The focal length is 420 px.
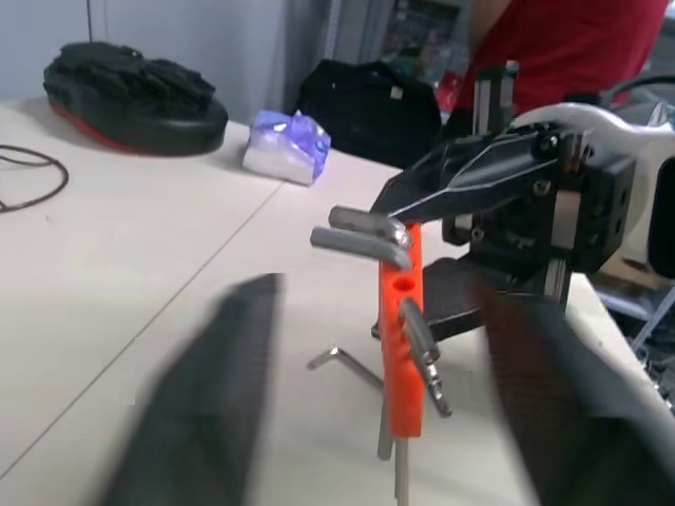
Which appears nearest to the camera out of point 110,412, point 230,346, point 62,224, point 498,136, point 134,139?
point 230,346

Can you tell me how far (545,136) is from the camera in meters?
0.133

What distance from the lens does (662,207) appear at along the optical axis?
0.141 meters

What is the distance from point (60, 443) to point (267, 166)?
393 millimetres

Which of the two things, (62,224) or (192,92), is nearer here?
(62,224)

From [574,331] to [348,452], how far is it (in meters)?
0.176

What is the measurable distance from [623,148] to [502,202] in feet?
0.214

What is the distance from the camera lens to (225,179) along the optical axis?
0.497 metres

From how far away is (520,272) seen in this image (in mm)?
159

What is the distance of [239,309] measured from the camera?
8.8 cm

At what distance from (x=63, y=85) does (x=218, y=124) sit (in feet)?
0.602

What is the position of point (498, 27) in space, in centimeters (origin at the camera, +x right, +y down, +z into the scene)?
(35.1, -49.6, 89.5)

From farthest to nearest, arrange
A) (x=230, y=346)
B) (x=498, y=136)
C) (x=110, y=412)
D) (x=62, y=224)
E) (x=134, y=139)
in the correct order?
(x=134, y=139) > (x=62, y=224) > (x=110, y=412) > (x=498, y=136) > (x=230, y=346)

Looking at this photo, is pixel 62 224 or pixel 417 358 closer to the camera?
pixel 417 358

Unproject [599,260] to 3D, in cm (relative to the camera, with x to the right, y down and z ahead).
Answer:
(9.2, 0.2, 14.5)

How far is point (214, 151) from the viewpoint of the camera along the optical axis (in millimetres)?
564

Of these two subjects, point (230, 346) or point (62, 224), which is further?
point (62, 224)

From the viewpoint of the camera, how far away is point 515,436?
8.2 cm

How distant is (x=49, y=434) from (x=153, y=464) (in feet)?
0.604

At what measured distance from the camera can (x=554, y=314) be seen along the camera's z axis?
0.268ft

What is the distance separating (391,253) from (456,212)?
28 mm

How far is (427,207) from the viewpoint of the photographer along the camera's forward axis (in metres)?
0.102

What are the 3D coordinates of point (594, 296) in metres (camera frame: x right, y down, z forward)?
(0.292, 0.047, 0.468)
